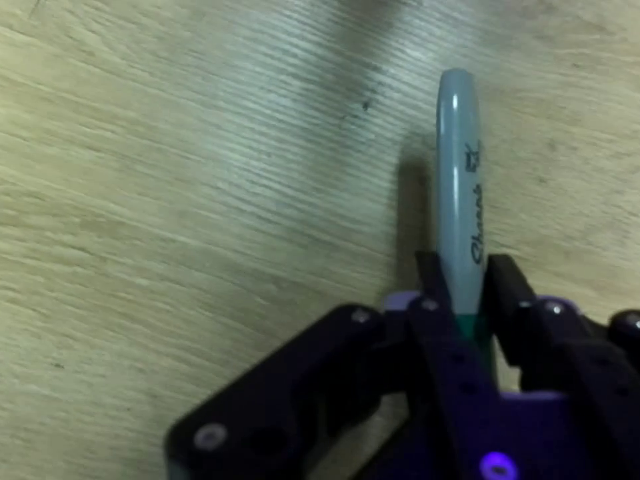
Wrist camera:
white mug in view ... N
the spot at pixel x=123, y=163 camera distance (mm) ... 210
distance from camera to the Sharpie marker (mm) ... 166
